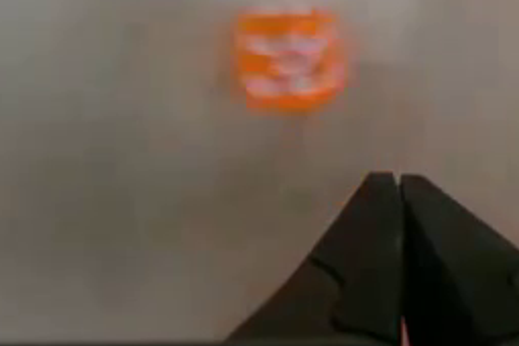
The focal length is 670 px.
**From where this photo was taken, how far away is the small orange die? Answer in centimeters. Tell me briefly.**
It's roughly 10.9 cm from the lens.

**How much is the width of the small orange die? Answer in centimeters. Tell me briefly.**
I'd estimate 1.9 cm.

